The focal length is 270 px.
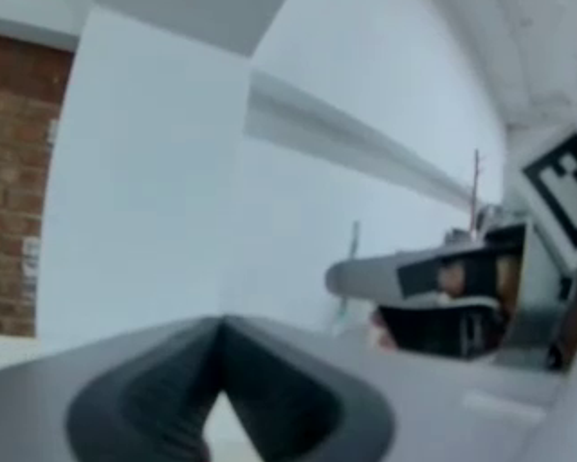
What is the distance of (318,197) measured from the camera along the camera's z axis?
112.1 centimetres

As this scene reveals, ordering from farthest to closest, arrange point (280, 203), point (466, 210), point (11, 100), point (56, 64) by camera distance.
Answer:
point (466, 210)
point (280, 203)
point (56, 64)
point (11, 100)

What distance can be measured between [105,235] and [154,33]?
442 mm

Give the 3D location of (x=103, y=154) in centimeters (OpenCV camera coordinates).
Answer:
(-34.3, -13.7, 41.7)

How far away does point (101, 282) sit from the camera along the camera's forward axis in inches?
18.07

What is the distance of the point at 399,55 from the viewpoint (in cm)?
124.3

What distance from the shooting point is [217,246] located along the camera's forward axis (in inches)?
24.55

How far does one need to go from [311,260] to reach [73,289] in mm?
886

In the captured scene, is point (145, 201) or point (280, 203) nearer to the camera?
point (145, 201)

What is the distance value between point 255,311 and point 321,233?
16.47 inches

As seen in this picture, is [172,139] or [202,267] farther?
[202,267]

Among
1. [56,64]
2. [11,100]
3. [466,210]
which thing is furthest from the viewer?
[466,210]

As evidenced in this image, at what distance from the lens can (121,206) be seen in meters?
0.460

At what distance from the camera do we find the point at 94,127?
0.394 metres

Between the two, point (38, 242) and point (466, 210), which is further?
point (466, 210)

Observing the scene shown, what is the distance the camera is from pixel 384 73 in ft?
3.712

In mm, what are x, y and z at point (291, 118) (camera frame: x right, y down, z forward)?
(22, -411, 957)

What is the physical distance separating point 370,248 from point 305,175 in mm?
632

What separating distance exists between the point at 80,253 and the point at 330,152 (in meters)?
0.991

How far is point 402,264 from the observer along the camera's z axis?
15.3cm

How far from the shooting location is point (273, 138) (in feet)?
3.003

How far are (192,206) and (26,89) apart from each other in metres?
0.512

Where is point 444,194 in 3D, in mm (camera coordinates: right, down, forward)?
(1317, -269, 2244)
